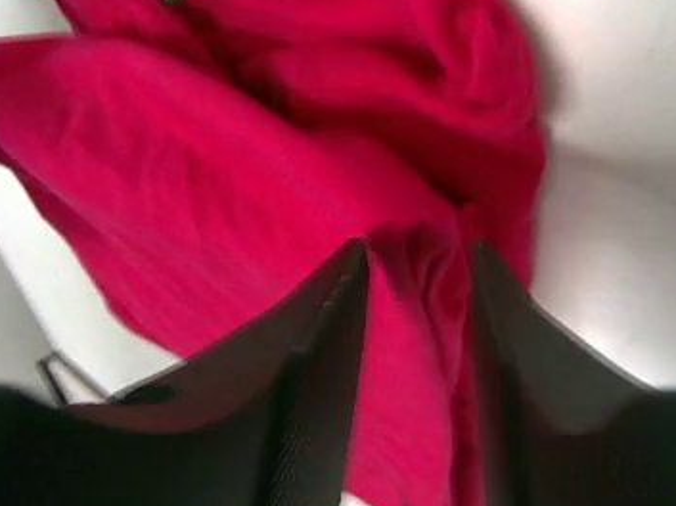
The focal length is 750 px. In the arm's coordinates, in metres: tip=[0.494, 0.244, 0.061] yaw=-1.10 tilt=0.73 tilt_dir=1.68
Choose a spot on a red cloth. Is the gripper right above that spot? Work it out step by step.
Red cloth: at (207, 140)
Where the gripper would land: (521, 171)
Offset right in the image ≈ -0.078 m
Offset up in the image ≈ -0.011 m, ignoring height (the point only appears above the landing spot because of the viewpoint)
Image right, in the arm's axes = (cos(yaw), sin(yaw)) = (cos(-1.10), sin(-1.10)) = (0.454, -0.891)
Image up, in the arm's axes = (-sin(yaw), cos(yaw)) = (0.891, 0.454)
Move = offset right · image right + offset up · image up = -0.078 · (0.454, -0.891) + (-0.011) · (0.891, 0.454) = (-0.045, 0.065) m
New position = tip + move = (0.494, 0.244) + (-0.045, 0.065) = (0.449, 0.309) m
Length of the move = √((-0.045)² + 0.065²) = 0.079 m
Lined up (within 0.02 m)? 0.079 ≥ 0.02, so no
